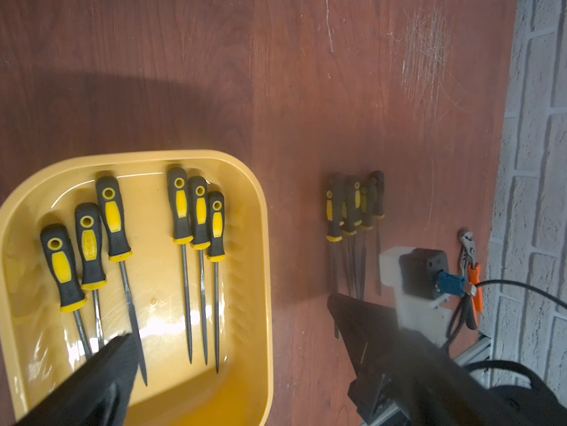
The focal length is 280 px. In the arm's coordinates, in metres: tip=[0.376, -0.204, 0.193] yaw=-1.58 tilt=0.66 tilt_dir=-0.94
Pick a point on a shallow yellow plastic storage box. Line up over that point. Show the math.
Shallow yellow plastic storage box: at (190, 395)
Spot straight below the gripper: (163, 226)
Gap right in the picture ~ 0.017 m
Gap up in the picture ~ -0.157 m
Picture right, in the arm's axes = (cos(yaw), sin(yaw)) = (cos(-1.58), sin(-1.58)) = (-0.009, -1.000)
Picture up, in the arm's axes = (-sin(yaw), cos(yaw)) = (1.000, -0.009)
Move = gap right * picture right + gap up * picture up = 0.017 * (-0.009, -1.000) + (-0.157) * (1.000, -0.009) = (-0.157, -0.016) m
New position = tip + move = (0.376, -0.204) + (-0.157, -0.016) = (0.219, -0.220) m
Distance to move = sqrt((-0.157)**2 + (-0.016)**2) = 0.158 m
Lined up to begin with (within 0.02 m)? 0.158 >= 0.02, so no
